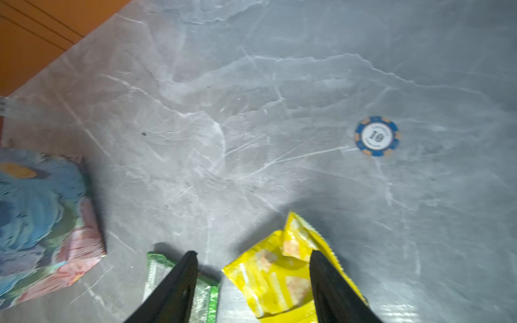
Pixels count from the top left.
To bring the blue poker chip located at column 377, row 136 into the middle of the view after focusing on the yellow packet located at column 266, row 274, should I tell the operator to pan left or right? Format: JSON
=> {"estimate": "right"}
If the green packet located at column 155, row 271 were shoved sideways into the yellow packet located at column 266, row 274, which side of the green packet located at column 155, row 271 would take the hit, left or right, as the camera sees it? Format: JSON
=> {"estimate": "right"}
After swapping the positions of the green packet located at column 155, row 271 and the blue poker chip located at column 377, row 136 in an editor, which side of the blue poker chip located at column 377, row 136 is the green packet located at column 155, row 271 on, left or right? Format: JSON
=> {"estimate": "right"}
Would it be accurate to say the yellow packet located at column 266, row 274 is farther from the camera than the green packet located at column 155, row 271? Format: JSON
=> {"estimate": "no"}
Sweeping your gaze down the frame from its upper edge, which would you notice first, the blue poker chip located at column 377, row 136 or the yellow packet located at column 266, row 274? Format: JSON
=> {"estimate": "the blue poker chip"}
